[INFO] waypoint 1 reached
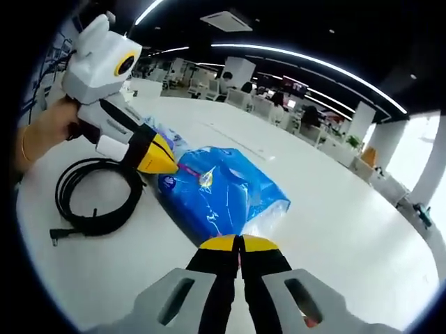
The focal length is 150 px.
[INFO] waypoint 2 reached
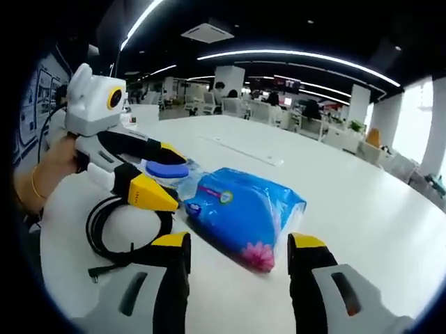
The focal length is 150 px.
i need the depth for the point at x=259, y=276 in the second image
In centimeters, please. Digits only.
13.1
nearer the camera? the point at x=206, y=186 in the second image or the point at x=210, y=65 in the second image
point at x=206, y=186 in the second image
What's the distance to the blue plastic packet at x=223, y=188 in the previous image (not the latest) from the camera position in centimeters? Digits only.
15.2
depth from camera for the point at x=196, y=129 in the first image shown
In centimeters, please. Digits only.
41.7
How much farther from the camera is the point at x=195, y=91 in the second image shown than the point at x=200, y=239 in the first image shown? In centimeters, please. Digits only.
474.0
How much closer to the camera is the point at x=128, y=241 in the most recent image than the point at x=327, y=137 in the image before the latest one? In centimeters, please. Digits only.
250.2
